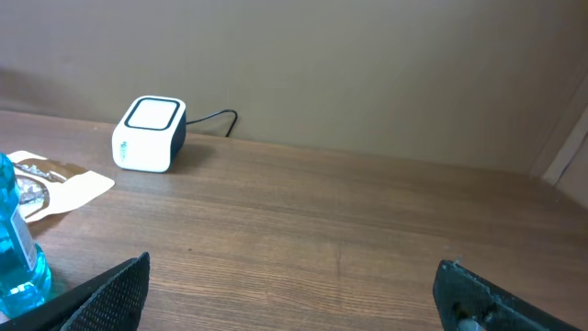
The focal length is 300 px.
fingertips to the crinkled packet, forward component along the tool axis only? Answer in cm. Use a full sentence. The crinkled packet lies ahead of the gripper tips, along the gripper axis, by 26.9 cm.
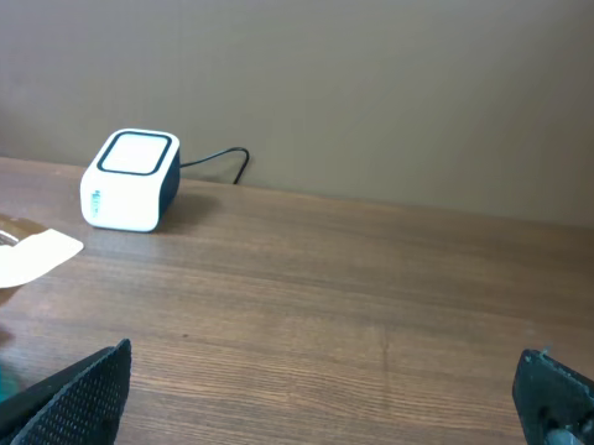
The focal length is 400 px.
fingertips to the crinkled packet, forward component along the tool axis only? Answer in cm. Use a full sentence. The crinkled packet lies ahead of the gripper tips, along the gripper axis, by 26.9 cm.
